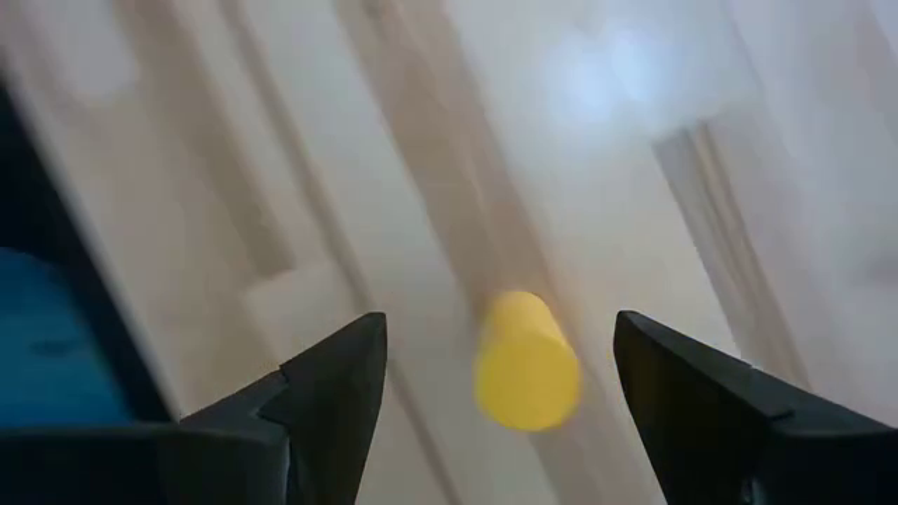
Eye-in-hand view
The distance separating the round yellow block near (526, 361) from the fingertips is 16 mm.
